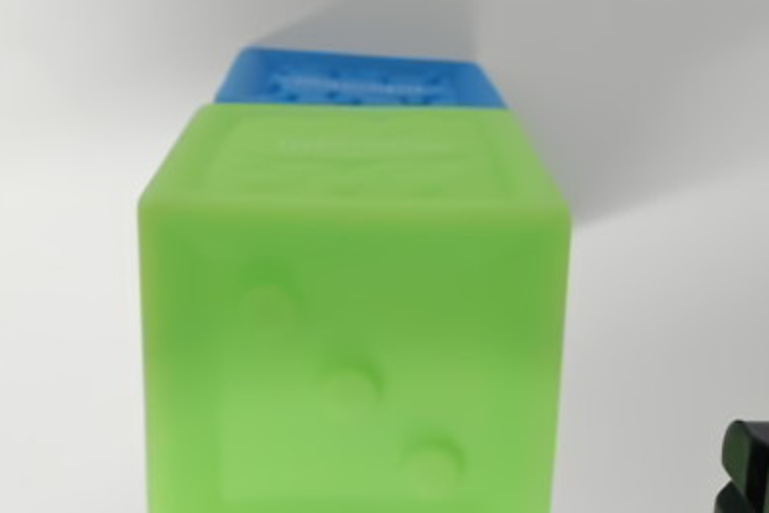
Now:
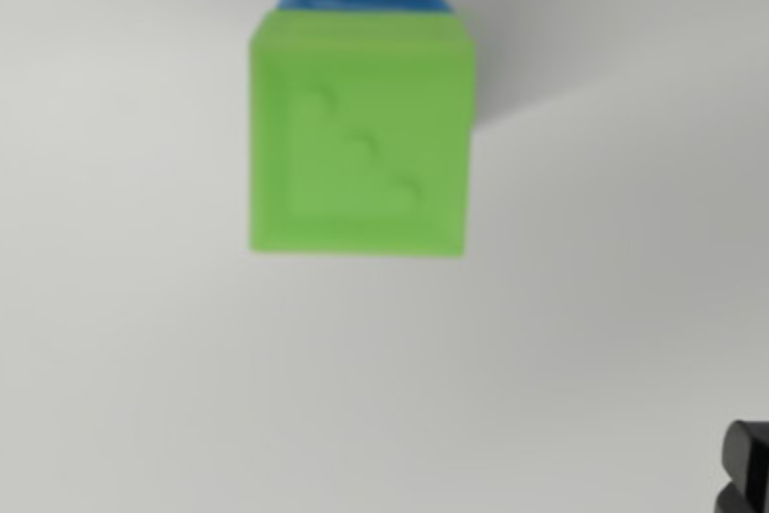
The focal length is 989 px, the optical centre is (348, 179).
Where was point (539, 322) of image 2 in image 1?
out of view
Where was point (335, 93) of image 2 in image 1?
[303, 288]
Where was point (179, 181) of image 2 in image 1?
[90, 328]
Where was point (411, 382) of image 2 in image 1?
out of view
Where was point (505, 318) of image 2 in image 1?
out of view
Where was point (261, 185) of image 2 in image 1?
[166, 453]
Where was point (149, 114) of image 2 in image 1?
[44, 233]
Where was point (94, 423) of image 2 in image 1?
out of view
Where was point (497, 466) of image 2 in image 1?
out of view
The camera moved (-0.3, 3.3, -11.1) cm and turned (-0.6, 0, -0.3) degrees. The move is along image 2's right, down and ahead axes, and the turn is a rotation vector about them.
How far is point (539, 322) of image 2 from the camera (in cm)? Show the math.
Match in image 1: out of view, so can't triangulate
Depth ≈ 36.8 cm
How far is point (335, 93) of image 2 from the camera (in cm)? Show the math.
Match in image 1: (303, 288)
Lens distortion: small
With the camera's turn undone = (303, 288) rotated by (0.6, 0, 0.3) degrees = (303, 277)
Shift in y = 277 − 93 = 184 px
Pixels from centre = 277 − 179 = 98 px
Depth = (focal length × move down − pixels from centre × move ahead) / shift = (989 × 3.3 − 98 × (-11.1)) / 184 = (3263.7 − (-1087.8)) / 184 = 4351.5 / 184 = 23.6 cm
